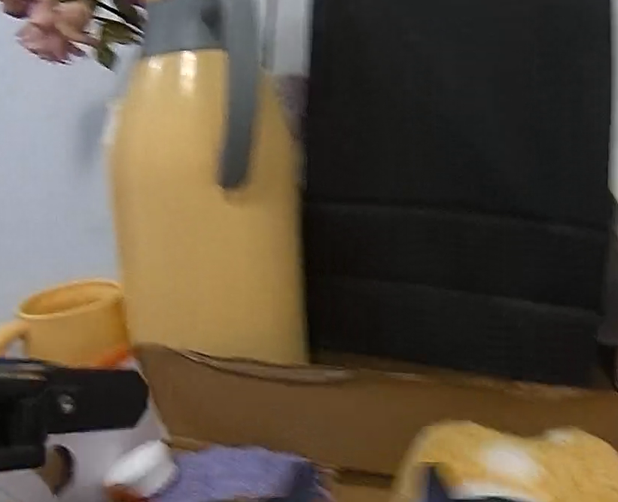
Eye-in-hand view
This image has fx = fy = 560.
point-to-point distance the surface at 52,24–the surface at 4,263 (cm)	65.9
the surface at 52,24 depth (cm)	42.9
viewer distance to the surface at 509,480 (cm)	16.1
the surface at 566,319 distance from the surface at 91,12 (cm)	48.5
